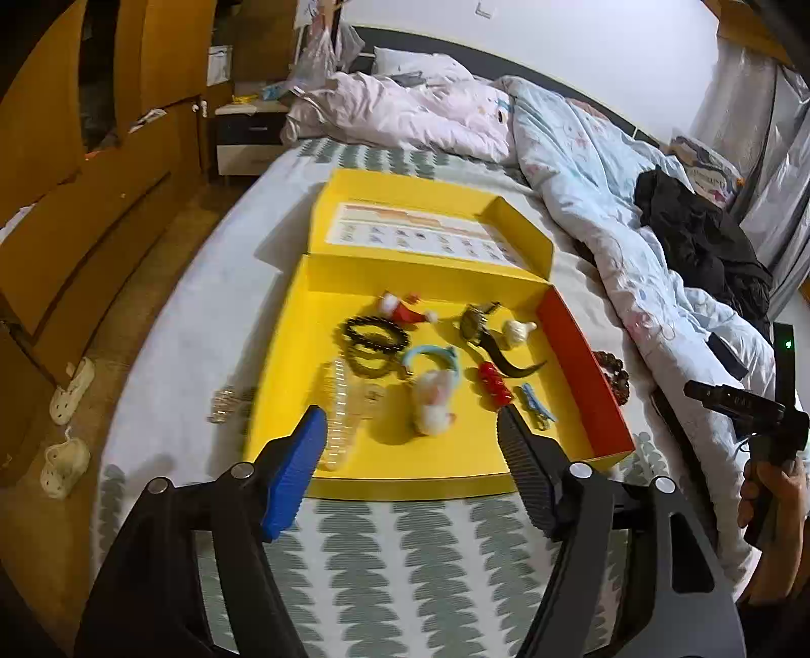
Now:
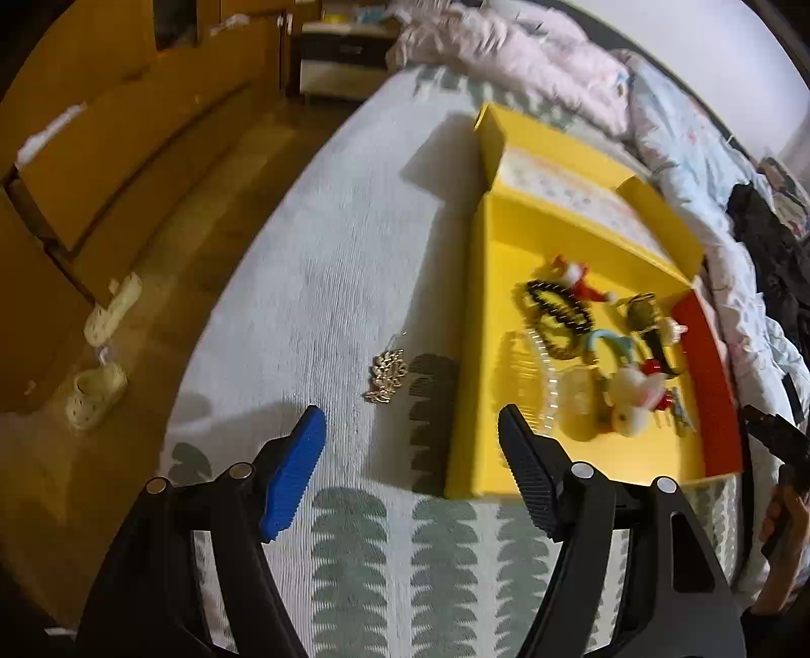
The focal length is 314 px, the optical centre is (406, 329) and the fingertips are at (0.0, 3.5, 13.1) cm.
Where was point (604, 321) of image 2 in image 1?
[429, 338]
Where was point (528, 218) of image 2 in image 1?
[344, 266]
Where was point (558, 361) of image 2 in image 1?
[369, 380]
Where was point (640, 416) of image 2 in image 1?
[431, 413]
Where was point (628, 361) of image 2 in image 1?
[453, 368]
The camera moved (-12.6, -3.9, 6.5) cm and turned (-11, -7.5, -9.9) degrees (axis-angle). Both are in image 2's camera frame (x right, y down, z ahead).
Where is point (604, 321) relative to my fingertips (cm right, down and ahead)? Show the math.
Same point in image 1: (429, 338)
Lens distortion: too large to triangulate
Depth by eye ≈ 27.6 cm
Right of the camera ≈ 20.2 cm
Down from the camera ≈ -0.8 cm
Offset = (right, down, depth) − fingertips = (20.2, -0.8, 27.6) − (0.0, 3.5, 13.1) = (20.2, -4.3, 14.5) cm
Between the fingers? no
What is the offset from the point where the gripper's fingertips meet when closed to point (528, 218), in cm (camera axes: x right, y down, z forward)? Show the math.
Same point in image 1: (344, 266)
Lens distortion: too large to triangulate
Depth by eye ≈ 27.9 cm
Right of the camera ≈ 12.0 cm
Down from the camera ≈ -11.0 cm
Offset = (right, down, depth) − fingertips = (12.0, -11.0, 27.9) − (0.0, 3.5, 13.1) = (12.0, -14.5, 14.8) cm
Between the fingers? no
